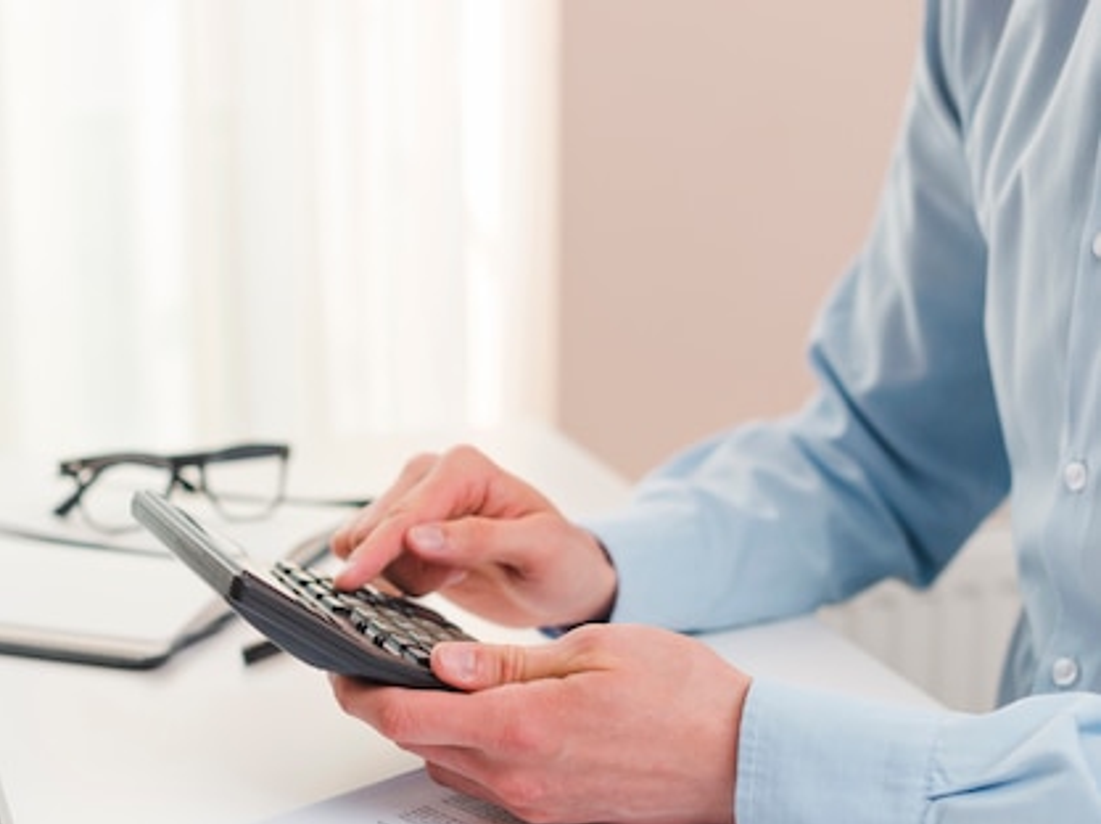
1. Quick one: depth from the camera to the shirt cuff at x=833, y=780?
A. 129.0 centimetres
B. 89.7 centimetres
A.
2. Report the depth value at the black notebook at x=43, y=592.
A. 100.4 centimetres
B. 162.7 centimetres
B.
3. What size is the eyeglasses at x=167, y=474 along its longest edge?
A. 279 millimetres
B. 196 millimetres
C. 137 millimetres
C.
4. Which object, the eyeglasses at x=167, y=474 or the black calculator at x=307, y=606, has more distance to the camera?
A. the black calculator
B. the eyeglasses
B.
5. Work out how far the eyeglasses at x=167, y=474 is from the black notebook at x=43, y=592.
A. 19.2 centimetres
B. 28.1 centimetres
B.
